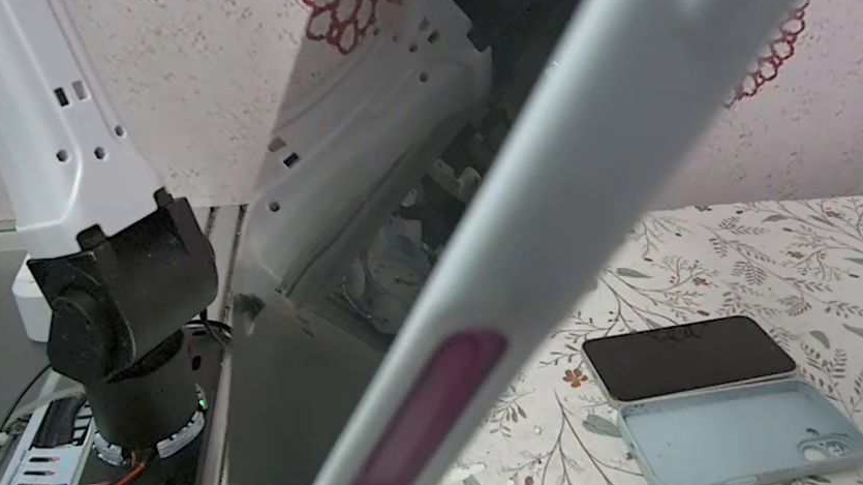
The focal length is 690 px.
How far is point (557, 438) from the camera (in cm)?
46.2
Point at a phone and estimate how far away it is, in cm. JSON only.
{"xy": [720, 351], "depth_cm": 52.5}
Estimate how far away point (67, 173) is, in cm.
33.8
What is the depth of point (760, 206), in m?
0.742
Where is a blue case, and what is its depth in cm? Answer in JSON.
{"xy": [713, 441], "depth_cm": 46.0}
